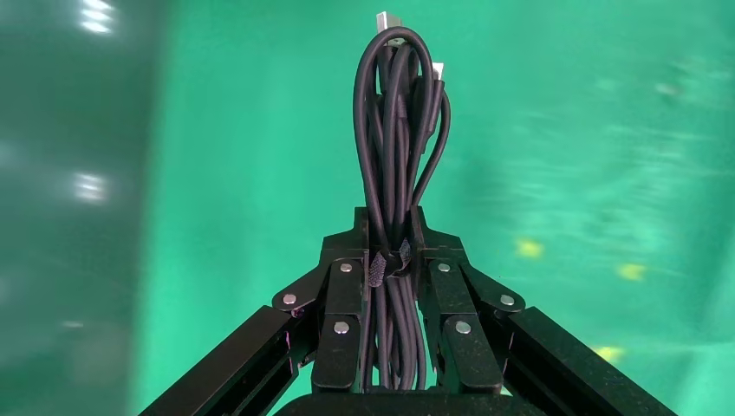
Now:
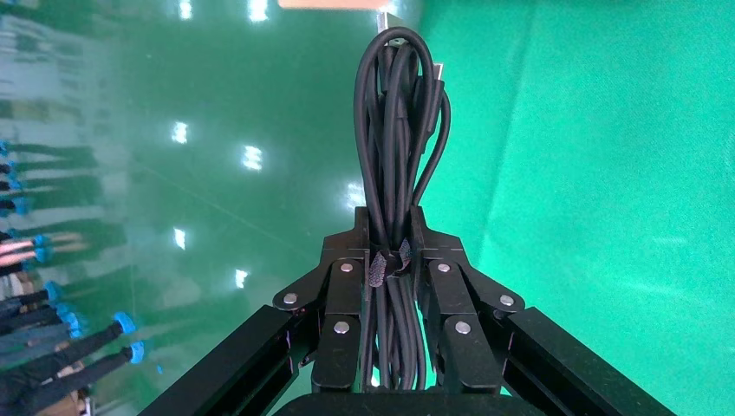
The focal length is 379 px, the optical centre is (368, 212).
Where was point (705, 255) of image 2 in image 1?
[495, 256]
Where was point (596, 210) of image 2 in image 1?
hidden
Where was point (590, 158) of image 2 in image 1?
hidden
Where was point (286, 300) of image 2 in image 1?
on the gripper
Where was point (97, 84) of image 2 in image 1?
out of view
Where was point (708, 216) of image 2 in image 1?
[493, 219]
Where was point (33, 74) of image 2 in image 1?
out of view
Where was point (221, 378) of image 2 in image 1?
on the gripper
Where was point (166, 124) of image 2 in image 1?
out of view
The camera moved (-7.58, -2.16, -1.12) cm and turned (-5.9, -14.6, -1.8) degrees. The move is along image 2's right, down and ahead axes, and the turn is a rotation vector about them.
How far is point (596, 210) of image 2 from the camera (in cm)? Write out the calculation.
In image 1: hidden, so can't triangulate
Estimated depth ≈ 30.4 cm
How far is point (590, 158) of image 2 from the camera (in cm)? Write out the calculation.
In image 1: hidden, so can't triangulate
Estimated depth ≈ 30.0 cm
